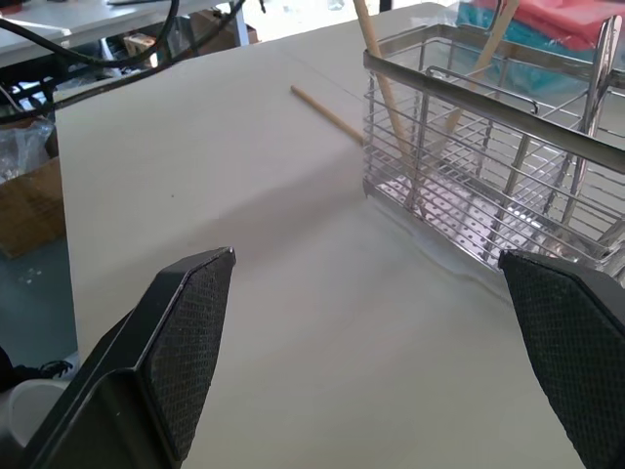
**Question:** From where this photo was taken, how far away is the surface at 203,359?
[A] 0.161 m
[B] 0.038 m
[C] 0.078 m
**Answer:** C

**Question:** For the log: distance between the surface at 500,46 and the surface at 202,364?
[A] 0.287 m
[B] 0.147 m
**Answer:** A

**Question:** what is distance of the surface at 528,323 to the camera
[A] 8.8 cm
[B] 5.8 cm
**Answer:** A

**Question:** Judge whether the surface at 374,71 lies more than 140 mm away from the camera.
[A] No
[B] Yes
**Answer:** B

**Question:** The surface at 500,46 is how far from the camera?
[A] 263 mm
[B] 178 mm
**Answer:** A

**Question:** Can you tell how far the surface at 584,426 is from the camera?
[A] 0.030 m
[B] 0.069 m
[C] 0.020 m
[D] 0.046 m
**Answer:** B

